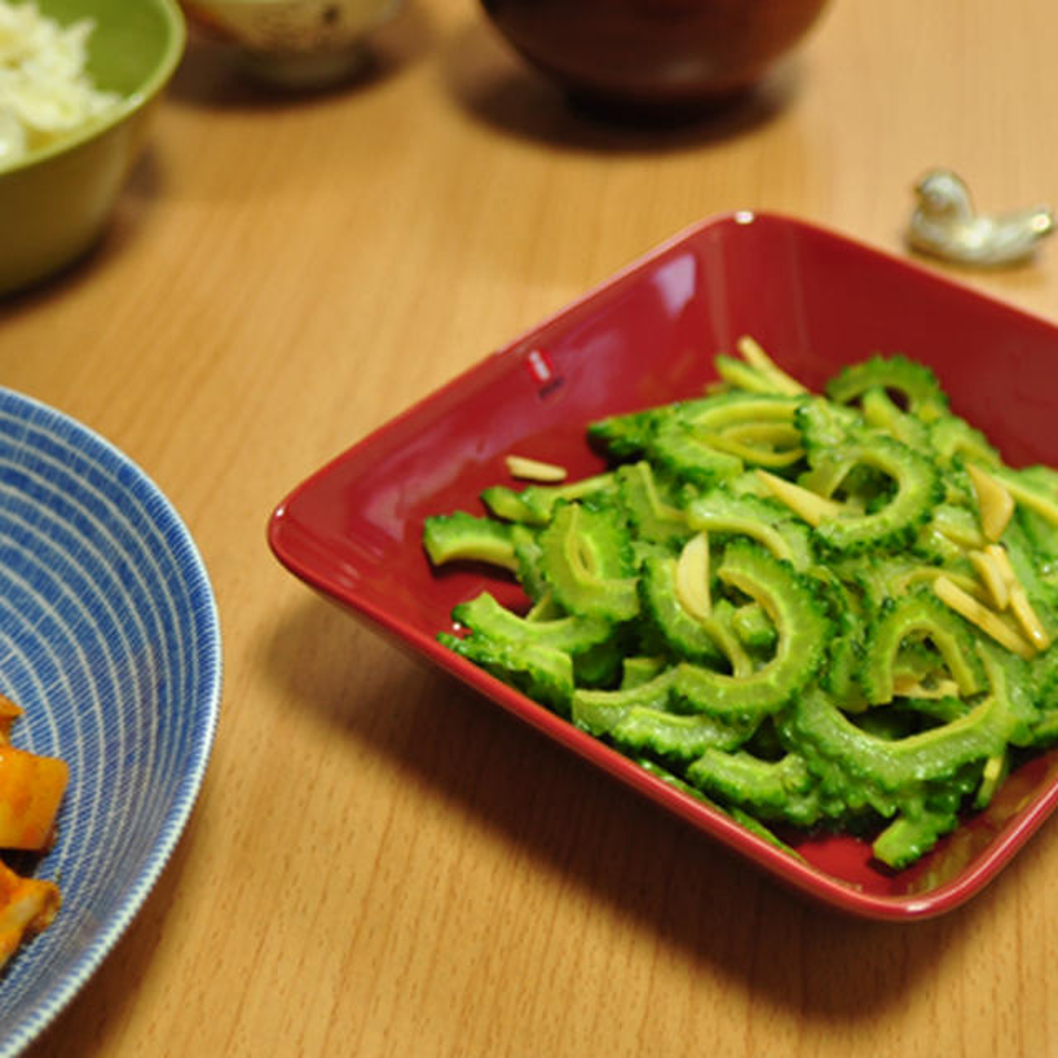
Question: 0.01 m wide hole, the silver bird figurine pass or not
Answer: Nope.

